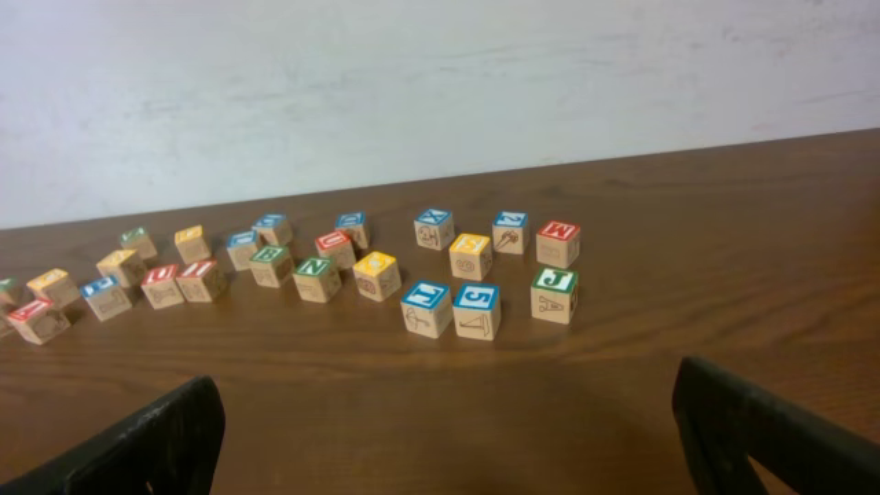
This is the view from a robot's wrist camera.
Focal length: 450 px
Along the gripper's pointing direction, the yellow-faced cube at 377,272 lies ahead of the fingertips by 27 centimetres.
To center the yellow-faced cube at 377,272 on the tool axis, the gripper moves 5 centimetres left and 11 centimetres down.
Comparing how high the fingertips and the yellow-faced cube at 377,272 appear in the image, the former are lower.
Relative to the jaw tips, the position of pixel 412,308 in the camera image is higher.
